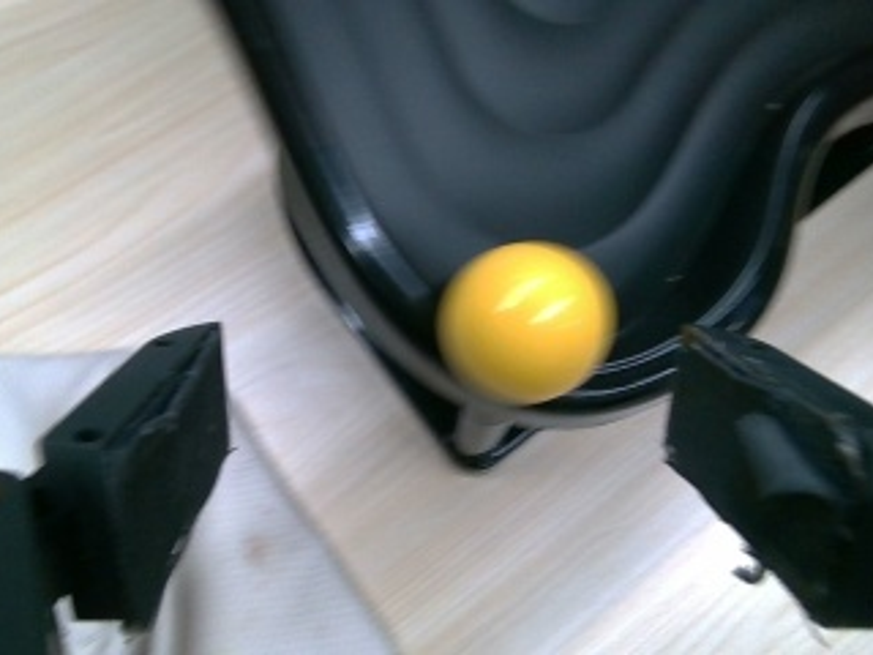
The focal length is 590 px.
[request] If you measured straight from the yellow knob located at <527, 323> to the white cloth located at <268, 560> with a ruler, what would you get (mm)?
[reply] About 161 millimetres.
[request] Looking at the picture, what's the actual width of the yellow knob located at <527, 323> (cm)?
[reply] About 4 centimetres.
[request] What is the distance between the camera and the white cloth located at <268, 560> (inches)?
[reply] About 9 inches.
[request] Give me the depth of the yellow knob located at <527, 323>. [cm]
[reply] About 12 centimetres.
